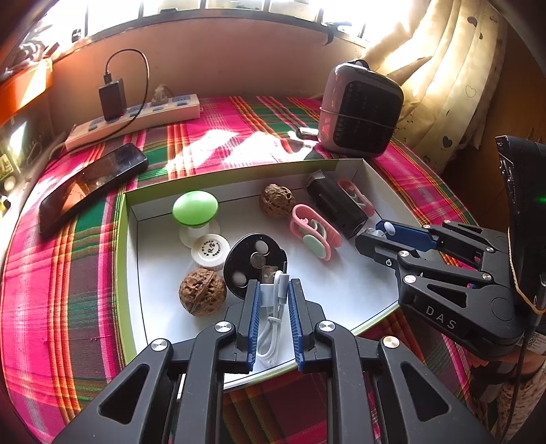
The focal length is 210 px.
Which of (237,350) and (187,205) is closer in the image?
(237,350)

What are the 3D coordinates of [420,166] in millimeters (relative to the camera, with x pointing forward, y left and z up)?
(338, -301, 135)

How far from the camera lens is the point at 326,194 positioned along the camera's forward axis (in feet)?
0.586

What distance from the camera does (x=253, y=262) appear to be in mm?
127

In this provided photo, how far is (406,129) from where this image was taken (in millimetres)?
558

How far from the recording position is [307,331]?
0.243ft

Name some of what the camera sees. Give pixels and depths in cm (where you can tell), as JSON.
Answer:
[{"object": "black disc", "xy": [251, 269], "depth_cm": 12.7}, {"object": "green mushroom light", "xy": [195, 212], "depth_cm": 13.5}, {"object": "coiled white USB cable", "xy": [271, 314]}, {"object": "white cap", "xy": [211, 251], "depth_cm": 13.3}]

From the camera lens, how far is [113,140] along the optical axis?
0.240 m

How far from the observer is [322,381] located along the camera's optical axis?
109 mm

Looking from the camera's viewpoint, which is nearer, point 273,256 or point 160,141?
point 273,256

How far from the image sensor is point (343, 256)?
17.0cm

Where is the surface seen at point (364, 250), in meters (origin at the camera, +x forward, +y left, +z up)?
(0.158, -0.073, -0.015)

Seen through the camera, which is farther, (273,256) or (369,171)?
(369,171)

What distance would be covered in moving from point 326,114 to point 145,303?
0.279 m

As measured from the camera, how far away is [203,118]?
29.6cm

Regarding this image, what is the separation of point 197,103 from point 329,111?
206 mm

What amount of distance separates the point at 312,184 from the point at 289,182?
0.075ft

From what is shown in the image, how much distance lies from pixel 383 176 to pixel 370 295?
19.3 centimetres
